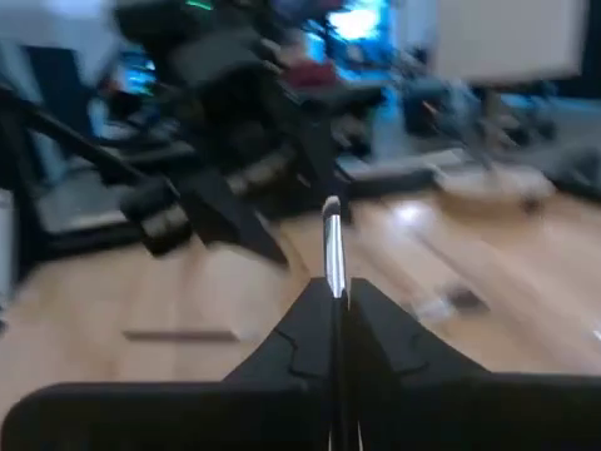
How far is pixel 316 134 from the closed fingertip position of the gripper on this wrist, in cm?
17.6

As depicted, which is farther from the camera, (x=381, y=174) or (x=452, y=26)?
(x=381, y=174)

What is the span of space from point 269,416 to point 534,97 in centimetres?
550.9

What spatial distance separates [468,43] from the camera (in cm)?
45.8

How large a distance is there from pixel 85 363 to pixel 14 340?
0.343 ft

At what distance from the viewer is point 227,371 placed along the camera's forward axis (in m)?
0.309

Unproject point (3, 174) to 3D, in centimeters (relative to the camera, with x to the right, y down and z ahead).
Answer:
(-36.4, -6.2, 49.1)

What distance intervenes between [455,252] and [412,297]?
0.104 metres

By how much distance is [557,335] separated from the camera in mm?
306

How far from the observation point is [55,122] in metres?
0.501

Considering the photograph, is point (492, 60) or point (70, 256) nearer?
point (492, 60)

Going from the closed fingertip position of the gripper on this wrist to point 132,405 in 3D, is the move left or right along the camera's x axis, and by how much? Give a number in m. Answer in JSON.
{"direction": "left", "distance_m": 0.024}

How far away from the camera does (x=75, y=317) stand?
1.335ft

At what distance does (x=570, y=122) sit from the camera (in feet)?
14.018

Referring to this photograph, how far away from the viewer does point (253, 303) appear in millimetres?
395

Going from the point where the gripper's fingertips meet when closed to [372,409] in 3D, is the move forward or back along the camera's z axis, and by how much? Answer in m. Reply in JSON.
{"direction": "back", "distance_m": 0.035}

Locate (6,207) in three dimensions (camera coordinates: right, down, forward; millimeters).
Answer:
(-358, -22, 489)

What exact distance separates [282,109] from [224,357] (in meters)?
0.196

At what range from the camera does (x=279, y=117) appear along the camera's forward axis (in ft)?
0.895

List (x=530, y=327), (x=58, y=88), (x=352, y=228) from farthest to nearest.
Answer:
(x=58, y=88)
(x=352, y=228)
(x=530, y=327)

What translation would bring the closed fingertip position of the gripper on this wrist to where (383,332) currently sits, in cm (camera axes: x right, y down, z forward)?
(0.6, 0.1, -3.5)

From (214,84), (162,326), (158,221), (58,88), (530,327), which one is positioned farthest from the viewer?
(58,88)

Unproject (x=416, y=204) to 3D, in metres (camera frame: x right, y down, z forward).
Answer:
(0.168, -0.030, 0.593)

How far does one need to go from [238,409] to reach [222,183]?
0.222 metres

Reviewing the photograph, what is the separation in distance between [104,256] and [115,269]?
5.7cm

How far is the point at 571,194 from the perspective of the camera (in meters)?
0.557

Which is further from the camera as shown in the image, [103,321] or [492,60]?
[492,60]
